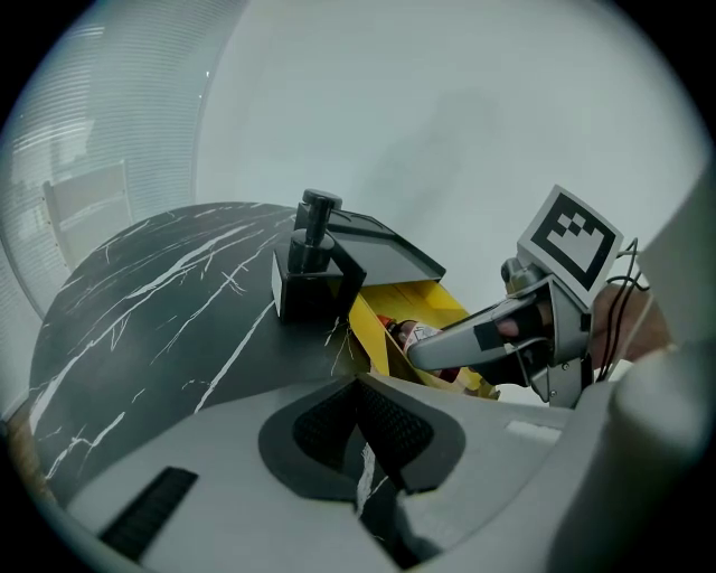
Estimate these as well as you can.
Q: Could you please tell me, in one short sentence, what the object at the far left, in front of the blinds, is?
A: It is a white chair.
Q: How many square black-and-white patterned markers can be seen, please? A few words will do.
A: Just one marker.
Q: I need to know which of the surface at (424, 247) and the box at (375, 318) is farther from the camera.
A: The surface at (424, 247).
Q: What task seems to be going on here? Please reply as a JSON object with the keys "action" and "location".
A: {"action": "reaching in with a gripper to place or pick up an item", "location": "open yellow drawer"}
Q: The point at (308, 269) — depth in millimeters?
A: ~168 mm.
